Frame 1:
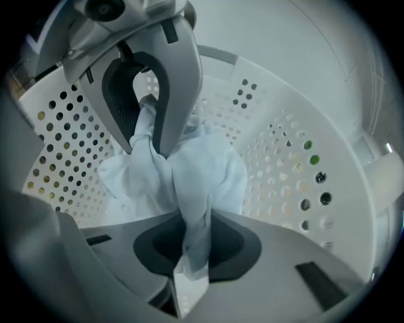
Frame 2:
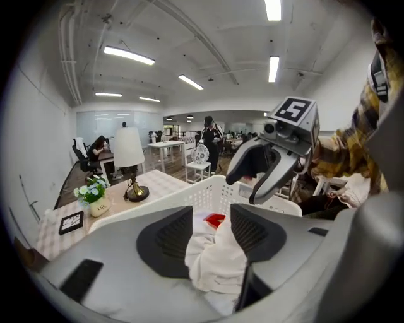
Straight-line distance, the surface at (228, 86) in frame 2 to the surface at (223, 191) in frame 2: 486.8 cm.
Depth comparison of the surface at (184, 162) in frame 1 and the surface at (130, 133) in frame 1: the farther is the surface at (184, 162) in frame 1.
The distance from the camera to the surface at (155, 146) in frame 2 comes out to 208.0 cm.
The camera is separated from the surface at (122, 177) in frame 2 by 191.5 cm.
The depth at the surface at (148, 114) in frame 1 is 7.0 cm.
